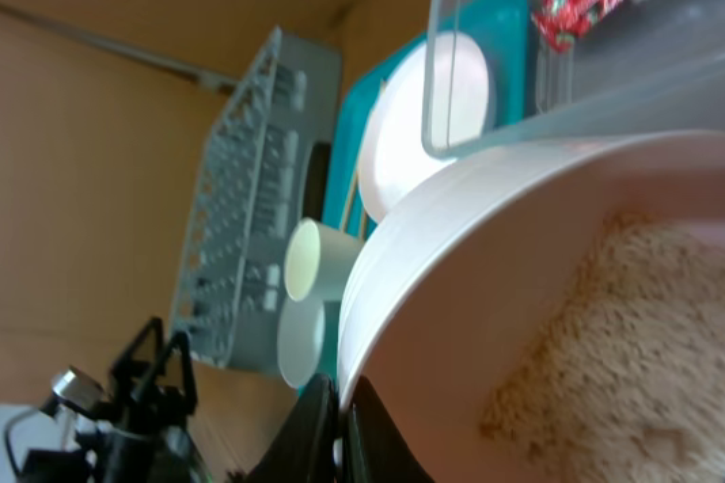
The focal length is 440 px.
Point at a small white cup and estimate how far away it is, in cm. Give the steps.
Position in the image: (322, 253)
Endpoints: (303, 299), (331, 229)
Span in pixels = √((331 - 303)² + (299 - 229)²) = 75 px
Actual span ≈ 6.9 cm
Depth = focal length · actual span / span in pixels = 440 · 6.9 / 75 = 40.5 cm
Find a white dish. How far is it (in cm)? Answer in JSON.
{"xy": [394, 162], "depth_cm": 46.3}
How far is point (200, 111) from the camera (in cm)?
111.4
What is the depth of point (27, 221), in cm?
92.4
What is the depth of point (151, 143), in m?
1.051
